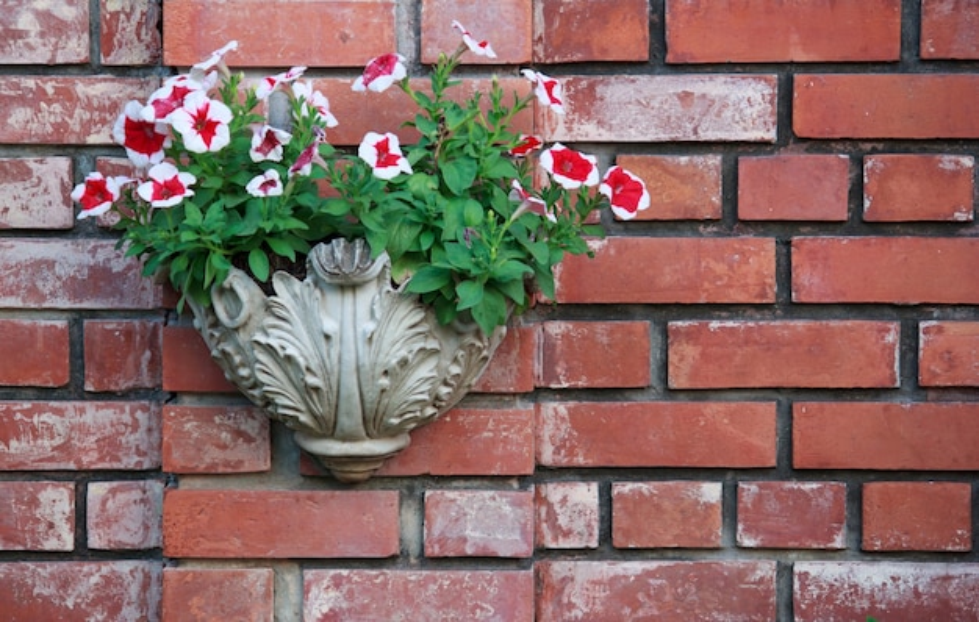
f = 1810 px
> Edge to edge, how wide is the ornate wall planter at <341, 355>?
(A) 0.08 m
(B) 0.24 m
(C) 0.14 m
(B) 0.24 m
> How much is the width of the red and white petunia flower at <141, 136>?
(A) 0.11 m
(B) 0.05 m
(B) 0.05 m
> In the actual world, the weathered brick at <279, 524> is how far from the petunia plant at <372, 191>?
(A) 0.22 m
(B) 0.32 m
(B) 0.32 m
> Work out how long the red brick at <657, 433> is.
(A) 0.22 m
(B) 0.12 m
(A) 0.22 m
